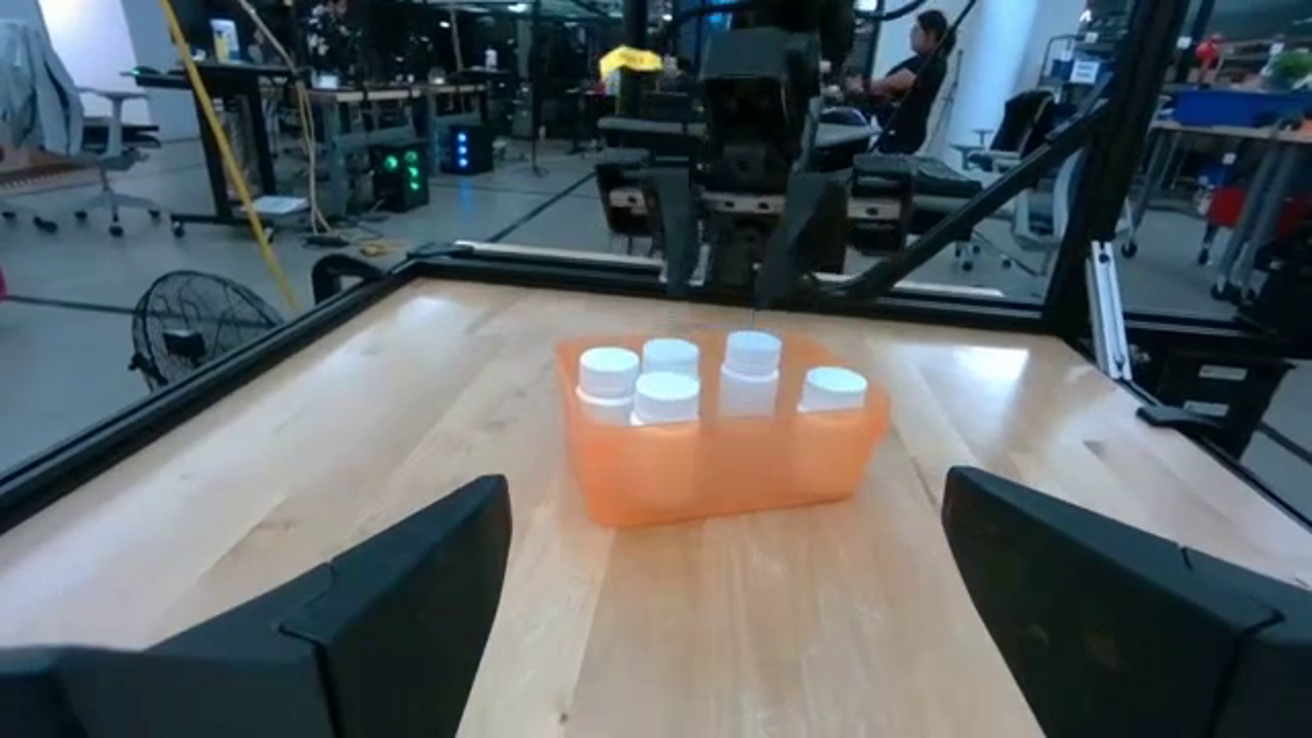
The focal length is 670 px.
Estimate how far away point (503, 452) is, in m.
0.430
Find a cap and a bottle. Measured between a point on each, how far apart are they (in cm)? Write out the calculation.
Cap: at (667, 402), depth ≈ 39.4 cm
Bottle: at (607, 365), depth ≈ 38.8 cm
Offset across the image ≈ 4.1 cm
Depth offset = 39.4 - 38.8 = 0.6 cm
Distance = √(offset across the image² + depth offset²) = √(4.1² + 0.6²) = 4.1 cm
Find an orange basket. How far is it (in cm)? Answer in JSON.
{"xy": [677, 472], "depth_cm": 35.7}
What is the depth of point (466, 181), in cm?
483.0
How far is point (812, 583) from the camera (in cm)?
33.5
